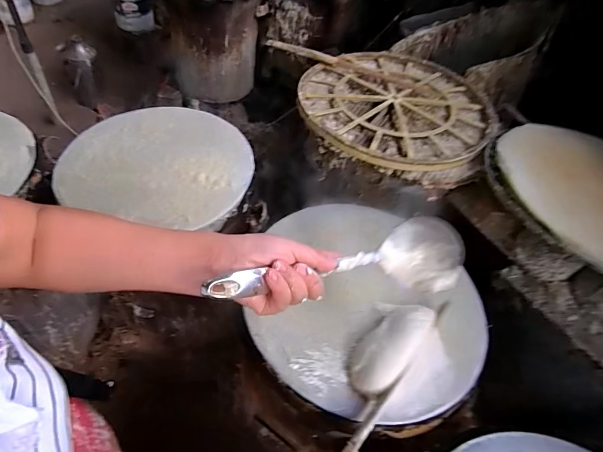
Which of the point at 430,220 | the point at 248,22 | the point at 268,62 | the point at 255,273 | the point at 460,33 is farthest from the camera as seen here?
the point at 268,62

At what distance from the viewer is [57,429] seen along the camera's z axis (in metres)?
0.27

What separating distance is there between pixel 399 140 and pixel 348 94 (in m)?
0.18

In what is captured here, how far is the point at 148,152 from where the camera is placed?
0.73m

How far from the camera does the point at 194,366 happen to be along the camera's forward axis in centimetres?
121.0

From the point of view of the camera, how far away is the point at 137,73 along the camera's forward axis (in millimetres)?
2054

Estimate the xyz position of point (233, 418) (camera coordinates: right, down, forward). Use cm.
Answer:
(-21.4, 59.6, 116.3)

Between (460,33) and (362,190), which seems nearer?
(362,190)

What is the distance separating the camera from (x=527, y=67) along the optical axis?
3.436ft

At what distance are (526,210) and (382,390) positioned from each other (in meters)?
0.37

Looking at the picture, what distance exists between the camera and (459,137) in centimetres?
78.0

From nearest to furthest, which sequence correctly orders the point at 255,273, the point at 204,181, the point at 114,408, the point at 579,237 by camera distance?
the point at 255,273 → the point at 579,237 → the point at 204,181 → the point at 114,408

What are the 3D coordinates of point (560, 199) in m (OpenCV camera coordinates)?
(0.410, -0.043, 0.647)

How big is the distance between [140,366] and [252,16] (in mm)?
1385

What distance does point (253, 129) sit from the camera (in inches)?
76.78

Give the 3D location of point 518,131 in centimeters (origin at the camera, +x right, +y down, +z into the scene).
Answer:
(41.0, -18.0, 76.8)

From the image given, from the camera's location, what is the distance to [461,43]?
1.29 metres

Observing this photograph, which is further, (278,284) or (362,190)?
(362,190)

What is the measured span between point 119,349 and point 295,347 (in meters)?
0.89

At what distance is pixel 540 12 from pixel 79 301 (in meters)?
1.57

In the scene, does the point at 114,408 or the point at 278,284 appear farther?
the point at 114,408

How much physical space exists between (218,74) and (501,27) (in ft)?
3.44

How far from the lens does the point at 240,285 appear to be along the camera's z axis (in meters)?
0.32
